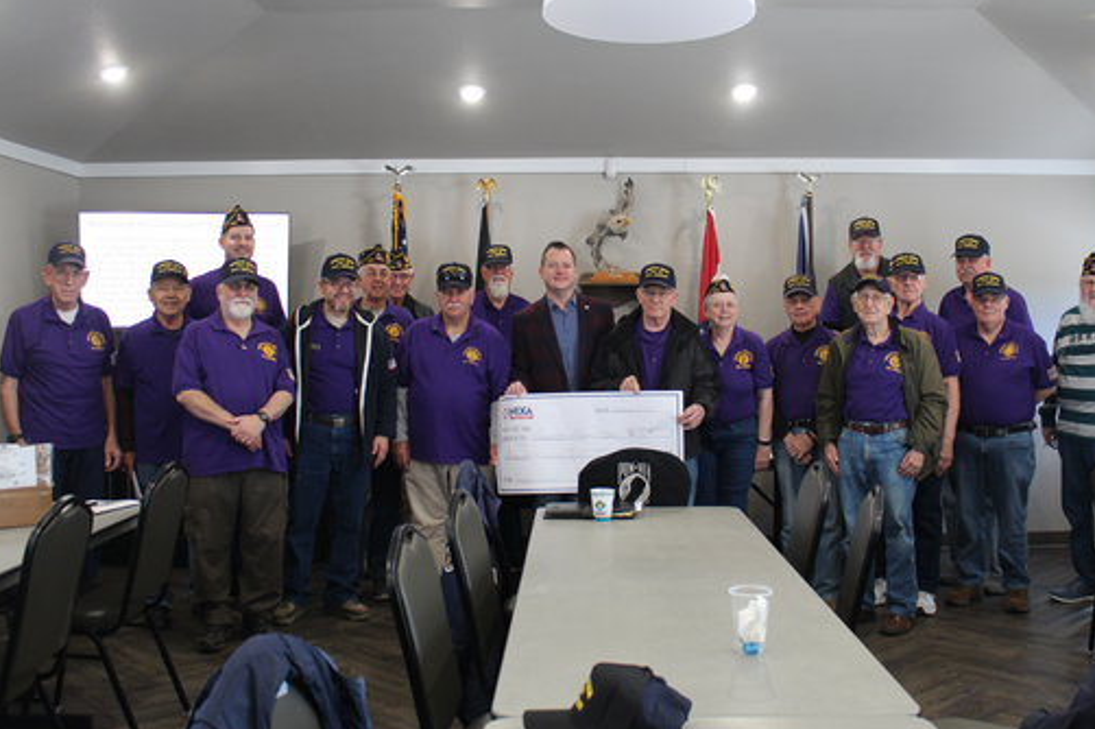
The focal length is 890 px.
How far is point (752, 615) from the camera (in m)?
1.893
